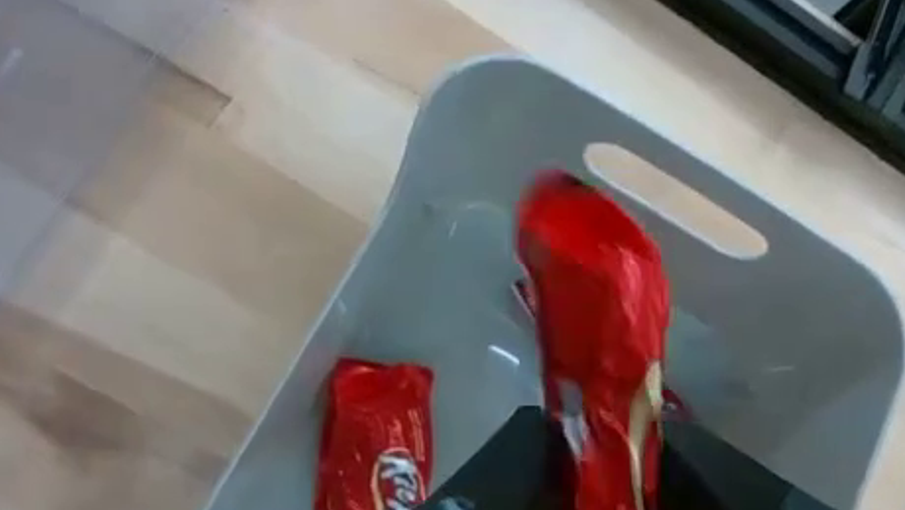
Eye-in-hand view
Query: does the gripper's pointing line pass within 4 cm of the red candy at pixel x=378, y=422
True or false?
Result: False
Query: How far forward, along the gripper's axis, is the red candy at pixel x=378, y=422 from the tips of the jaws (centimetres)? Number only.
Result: 7
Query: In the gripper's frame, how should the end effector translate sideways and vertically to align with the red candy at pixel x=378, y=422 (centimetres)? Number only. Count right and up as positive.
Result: (-6, -3)
